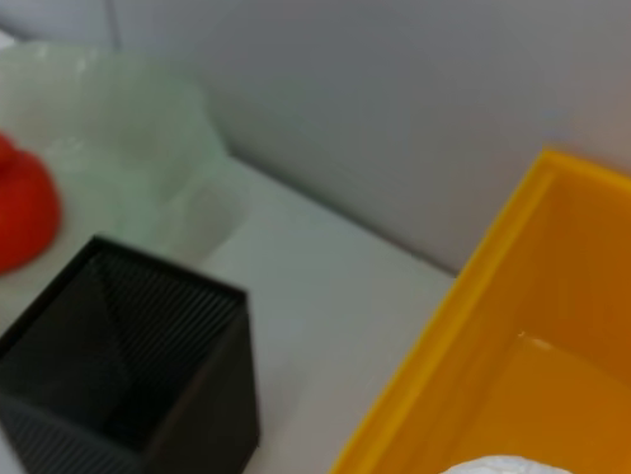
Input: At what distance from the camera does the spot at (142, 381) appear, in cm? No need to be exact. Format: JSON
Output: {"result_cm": 37}
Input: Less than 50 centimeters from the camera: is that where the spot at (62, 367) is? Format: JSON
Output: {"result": true}
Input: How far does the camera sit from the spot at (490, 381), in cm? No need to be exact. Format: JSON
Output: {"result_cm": 39}
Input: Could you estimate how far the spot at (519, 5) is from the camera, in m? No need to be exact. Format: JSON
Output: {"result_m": 0.33}
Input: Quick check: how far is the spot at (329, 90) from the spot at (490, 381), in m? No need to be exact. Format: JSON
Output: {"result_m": 0.18}
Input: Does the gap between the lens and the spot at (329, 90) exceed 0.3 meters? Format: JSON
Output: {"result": true}
